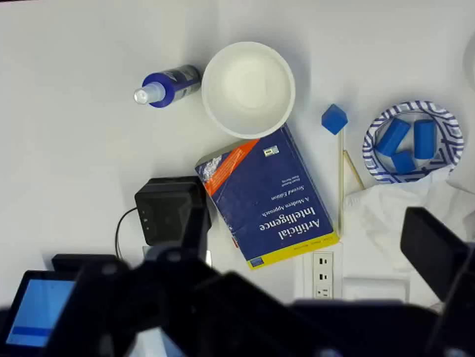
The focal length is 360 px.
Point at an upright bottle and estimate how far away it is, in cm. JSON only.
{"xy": [182, 81], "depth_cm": 58.3}
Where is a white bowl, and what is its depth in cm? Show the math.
Location: (250, 89)
Edges: (213, 57), (284, 123)
Span in pixels = sqrt((284 - 213)^2 + (123 - 57)^2) = 97 px
Actual span: about 16.1 cm
Distance = focal length * actual span / span in pixels = 360 * 16.1 / 97 = 59.8 cm
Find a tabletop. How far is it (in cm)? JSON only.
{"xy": [65, 139], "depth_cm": 77.0}
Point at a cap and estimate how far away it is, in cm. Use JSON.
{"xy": [149, 93], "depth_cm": 50.8}
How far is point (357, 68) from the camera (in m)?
0.601
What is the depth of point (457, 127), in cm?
56.7
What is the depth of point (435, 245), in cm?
13.3
